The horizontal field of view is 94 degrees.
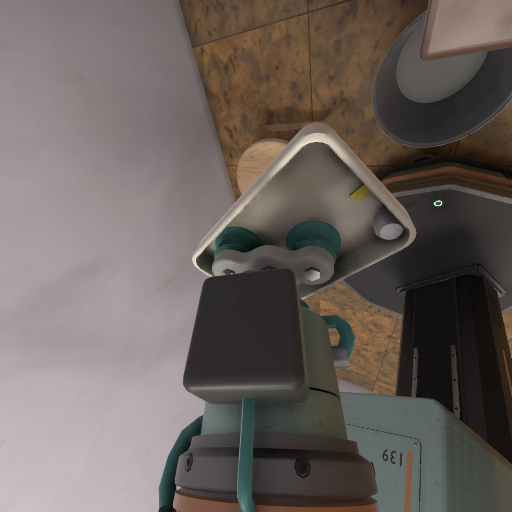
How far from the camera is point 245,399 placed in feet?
0.206

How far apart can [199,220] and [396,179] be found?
75.9 centimetres

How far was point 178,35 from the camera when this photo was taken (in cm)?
81.0

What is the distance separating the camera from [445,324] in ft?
2.071

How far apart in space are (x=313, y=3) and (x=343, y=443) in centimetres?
95.5

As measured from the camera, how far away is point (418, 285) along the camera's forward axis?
0.791m

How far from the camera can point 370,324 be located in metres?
1.467

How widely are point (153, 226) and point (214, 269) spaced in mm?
801

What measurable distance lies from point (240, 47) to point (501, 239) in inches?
37.78

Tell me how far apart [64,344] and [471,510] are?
879mm

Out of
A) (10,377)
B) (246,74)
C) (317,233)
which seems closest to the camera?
(317,233)

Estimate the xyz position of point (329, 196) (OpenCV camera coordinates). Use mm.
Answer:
(38, -31, 124)

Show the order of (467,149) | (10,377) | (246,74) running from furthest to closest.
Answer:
(246,74)
(467,149)
(10,377)

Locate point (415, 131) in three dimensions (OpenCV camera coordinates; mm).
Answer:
(386, -301, 576)

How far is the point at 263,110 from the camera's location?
0.881 meters

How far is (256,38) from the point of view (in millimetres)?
761

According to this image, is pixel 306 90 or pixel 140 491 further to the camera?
pixel 140 491

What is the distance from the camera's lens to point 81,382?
72.8 centimetres

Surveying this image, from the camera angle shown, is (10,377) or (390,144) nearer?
(10,377)

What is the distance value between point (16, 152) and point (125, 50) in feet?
1.369

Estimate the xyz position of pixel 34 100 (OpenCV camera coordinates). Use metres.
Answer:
(-0.492, -0.345, 0.528)

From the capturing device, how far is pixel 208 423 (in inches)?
3.06
